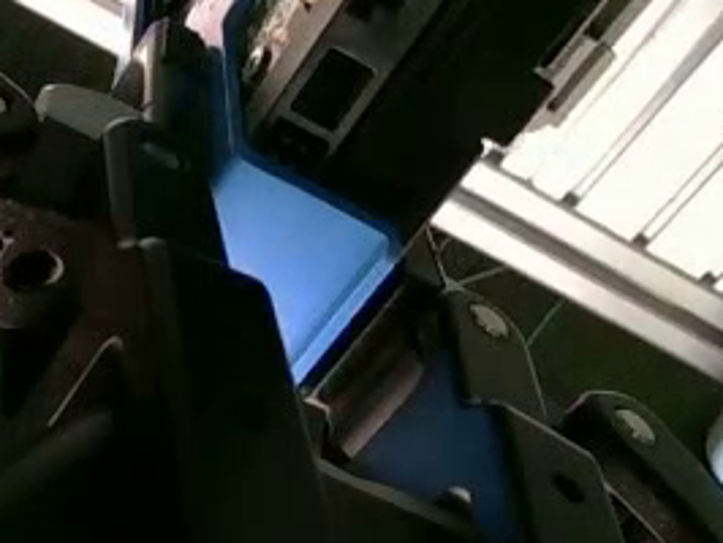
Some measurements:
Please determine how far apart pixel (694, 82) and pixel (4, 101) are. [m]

0.394 m

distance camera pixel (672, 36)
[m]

0.446 m

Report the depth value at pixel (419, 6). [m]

0.124 m

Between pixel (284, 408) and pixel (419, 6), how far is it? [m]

0.056 m

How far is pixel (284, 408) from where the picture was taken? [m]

0.088 m

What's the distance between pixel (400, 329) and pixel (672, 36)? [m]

0.345 m

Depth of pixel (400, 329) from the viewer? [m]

0.137 m

